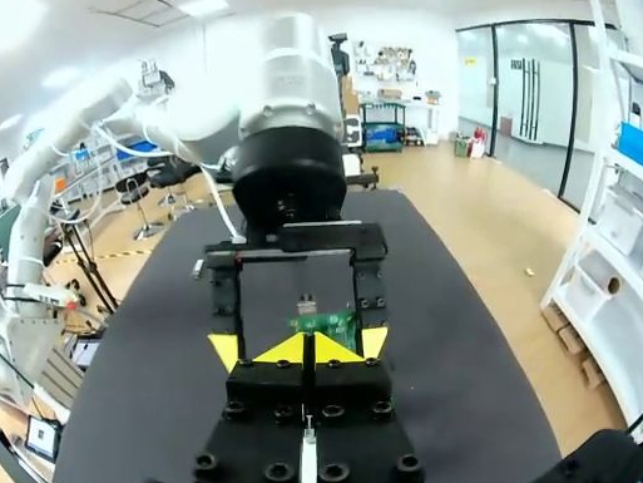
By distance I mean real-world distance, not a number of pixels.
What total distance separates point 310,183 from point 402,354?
0.27 m

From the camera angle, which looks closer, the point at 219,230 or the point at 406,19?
the point at 219,230

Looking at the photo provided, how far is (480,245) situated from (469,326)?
165.2 centimetres

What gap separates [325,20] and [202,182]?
9.923ft

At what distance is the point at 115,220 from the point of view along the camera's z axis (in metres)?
2.71

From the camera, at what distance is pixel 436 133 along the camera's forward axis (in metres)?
3.95

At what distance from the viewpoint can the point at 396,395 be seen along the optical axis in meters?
0.27

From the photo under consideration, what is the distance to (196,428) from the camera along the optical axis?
0.780 ft

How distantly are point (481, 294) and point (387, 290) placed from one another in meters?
1.23

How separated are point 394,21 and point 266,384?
15.628 feet

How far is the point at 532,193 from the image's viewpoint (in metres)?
2.35

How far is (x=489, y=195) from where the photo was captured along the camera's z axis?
2.33 meters

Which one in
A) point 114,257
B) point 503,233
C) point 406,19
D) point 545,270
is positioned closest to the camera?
point 545,270

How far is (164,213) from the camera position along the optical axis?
263.7cm

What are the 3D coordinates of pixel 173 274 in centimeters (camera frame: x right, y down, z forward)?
(-31.3, 7.0, 49.8)

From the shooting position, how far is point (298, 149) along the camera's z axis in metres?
0.15

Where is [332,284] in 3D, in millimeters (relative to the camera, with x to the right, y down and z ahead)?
(19, 73, 450)

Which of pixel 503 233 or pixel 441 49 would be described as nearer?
pixel 503 233

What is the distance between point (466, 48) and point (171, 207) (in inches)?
204.48

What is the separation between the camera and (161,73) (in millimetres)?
2820

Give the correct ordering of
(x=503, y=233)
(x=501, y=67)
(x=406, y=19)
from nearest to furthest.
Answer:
(x=503, y=233), (x=501, y=67), (x=406, y=19)

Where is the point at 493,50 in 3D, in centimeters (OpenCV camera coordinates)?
(265.9, -293.3, 262.1)

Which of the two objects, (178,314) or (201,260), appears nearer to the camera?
(178,314)
